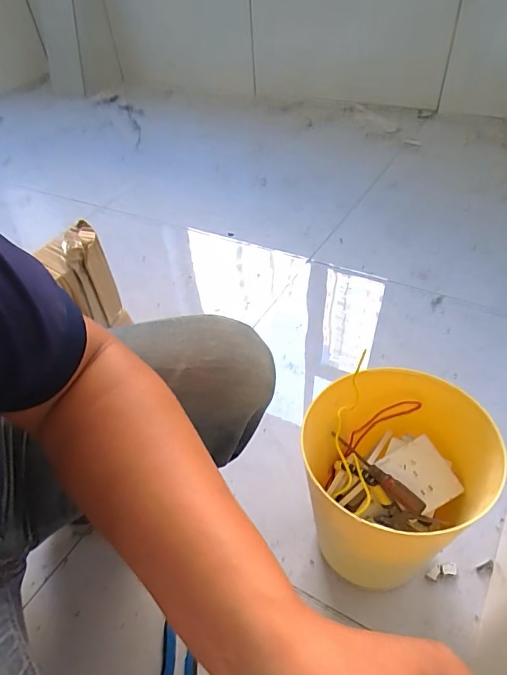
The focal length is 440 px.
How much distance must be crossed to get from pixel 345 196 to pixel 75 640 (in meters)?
1.43

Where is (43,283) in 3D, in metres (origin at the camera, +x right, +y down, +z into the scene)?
(-0.124, -0.031, 0.265)

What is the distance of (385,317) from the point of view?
1.12 metres

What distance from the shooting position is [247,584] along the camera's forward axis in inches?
7.84

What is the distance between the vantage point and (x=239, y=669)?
0.606ft

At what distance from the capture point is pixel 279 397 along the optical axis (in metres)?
0.93

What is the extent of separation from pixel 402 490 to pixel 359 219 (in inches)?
43.15

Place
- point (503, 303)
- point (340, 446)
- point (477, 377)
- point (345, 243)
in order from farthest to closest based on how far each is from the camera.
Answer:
point (345, 243) > point (503, 303) > point (477, 377) > point (340, 446)

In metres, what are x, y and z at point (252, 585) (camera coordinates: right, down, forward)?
(0.000, 0.120, 0.199)

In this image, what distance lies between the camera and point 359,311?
1.43 m

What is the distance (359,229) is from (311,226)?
0.16 m

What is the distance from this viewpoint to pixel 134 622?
624mm

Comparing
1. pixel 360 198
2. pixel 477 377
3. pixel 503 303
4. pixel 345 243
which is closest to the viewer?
pixel 477 377

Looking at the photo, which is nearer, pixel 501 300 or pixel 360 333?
pixel 501 300

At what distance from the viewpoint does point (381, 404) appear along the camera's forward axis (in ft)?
1.96

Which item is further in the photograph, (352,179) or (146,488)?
(352,179)

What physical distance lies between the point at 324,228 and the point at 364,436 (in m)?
0.97

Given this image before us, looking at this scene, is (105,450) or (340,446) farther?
(340,446)

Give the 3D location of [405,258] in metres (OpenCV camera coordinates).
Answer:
(0.422, -0.212, 1.259)

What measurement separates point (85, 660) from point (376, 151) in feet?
5.81

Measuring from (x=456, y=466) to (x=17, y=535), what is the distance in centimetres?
54.8

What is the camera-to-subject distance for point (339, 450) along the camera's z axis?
1.972 ft

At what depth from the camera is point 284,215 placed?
60.84 inches
